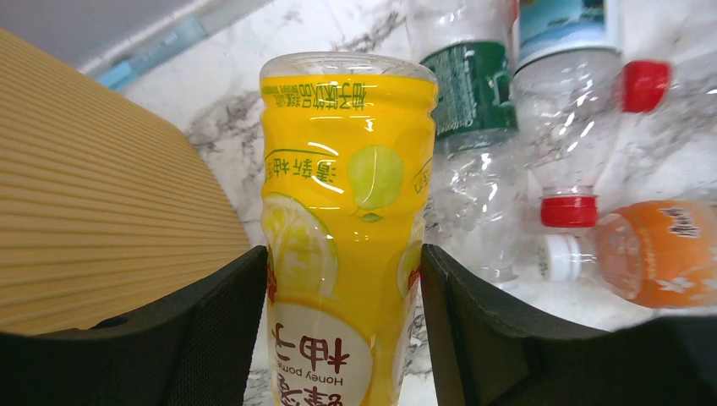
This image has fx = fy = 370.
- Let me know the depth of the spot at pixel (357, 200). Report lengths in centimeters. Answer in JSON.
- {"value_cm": 11.8}
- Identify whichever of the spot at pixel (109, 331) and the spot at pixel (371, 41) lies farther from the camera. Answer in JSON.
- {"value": "spot at pixel (371, 41)"}
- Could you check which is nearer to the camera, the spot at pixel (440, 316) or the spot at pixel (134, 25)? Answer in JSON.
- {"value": "spot at pixel (440, 316)"}
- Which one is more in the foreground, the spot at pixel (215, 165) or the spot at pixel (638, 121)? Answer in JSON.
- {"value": "spot at pixel (638, 121)"}
